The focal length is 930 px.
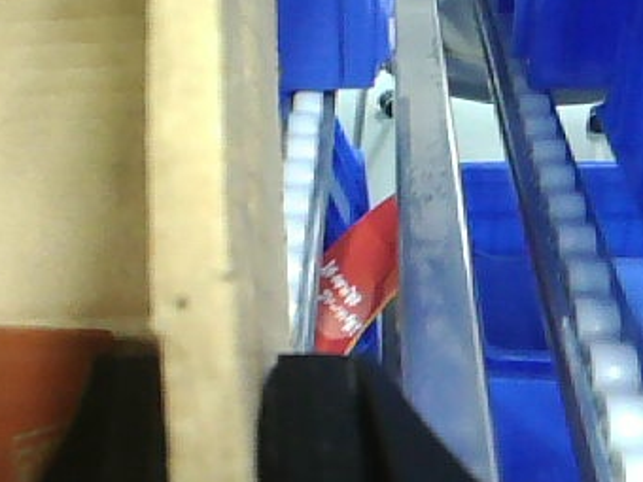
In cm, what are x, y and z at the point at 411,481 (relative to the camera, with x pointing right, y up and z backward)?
(0.8, -2.1, -8.7)

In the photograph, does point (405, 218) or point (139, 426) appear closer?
point (139, 426)

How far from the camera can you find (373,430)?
0.10 m

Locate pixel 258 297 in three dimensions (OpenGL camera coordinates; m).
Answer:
(-0.007, -0.006, -0.100)

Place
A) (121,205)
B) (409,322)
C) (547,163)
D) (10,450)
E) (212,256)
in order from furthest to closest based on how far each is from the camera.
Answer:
(547,163)
(409,322)
(121,205)
(10,450)
(212,256)

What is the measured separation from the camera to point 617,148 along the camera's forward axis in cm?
64.3

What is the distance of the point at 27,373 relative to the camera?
0.14 meters

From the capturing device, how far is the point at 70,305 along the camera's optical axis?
275 mm

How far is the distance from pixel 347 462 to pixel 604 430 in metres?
0.39

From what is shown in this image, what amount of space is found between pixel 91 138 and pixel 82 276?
0.139 feet

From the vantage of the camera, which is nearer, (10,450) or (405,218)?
(10,450)

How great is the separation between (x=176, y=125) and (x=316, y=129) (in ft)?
1.99

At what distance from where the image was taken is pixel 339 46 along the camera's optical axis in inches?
27.82

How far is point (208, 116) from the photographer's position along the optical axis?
8.3cm

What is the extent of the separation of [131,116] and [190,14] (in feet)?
0.67

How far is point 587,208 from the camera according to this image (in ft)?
1.94

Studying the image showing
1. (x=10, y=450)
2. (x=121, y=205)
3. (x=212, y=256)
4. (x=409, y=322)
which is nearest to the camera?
(x=212, y=256)

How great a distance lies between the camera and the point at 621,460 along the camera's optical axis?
1.430 feet

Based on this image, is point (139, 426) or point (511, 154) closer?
point (139, 426)

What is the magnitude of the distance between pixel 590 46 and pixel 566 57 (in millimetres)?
19

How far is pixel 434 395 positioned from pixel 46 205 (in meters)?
0.25

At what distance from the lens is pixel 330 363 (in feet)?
0.35

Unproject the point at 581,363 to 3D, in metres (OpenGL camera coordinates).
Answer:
(0.127, -0.060, -0.485)
